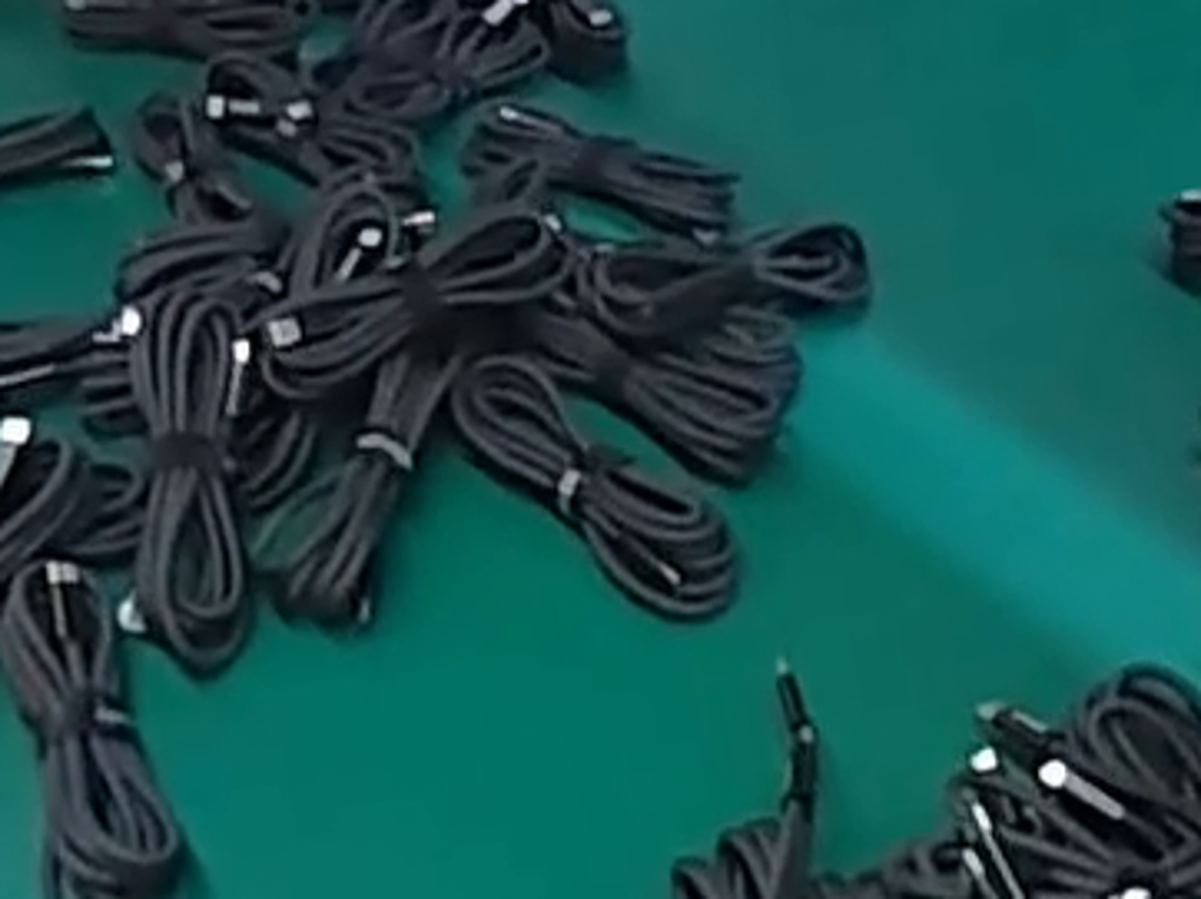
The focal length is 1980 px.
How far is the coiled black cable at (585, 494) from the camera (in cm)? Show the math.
Edges: (452, 381), (731, 597)
True size: about 10.9 cm
Size in pixels = sqrt((731 - 452)^2 + (597 - 381)^2) = 353 px
Distance from the camera = focal length * true size / size in pixels = 1980 * 10.9 / 353 = 61.1 cm
